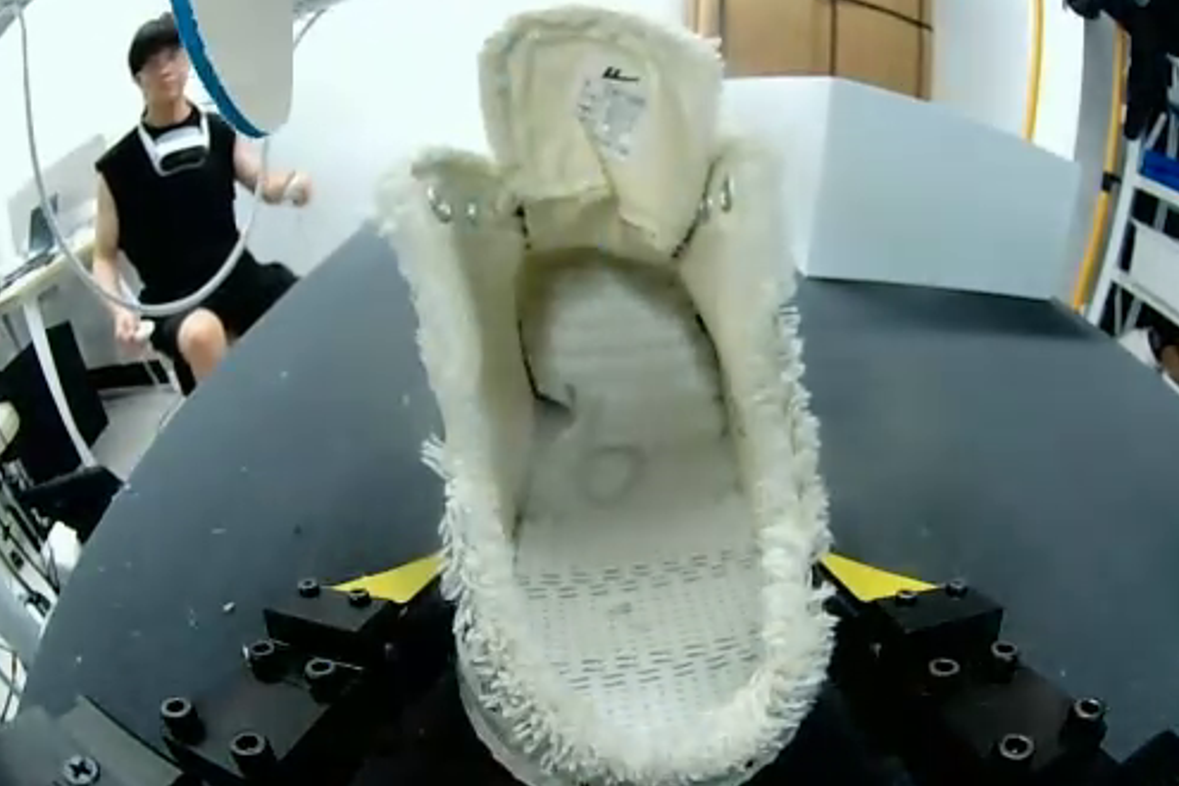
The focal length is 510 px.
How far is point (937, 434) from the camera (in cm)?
18.6
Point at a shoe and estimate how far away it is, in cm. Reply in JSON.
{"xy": [632, 510], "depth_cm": 12.4}
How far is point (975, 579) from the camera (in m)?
0.122
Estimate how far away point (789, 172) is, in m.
0.344
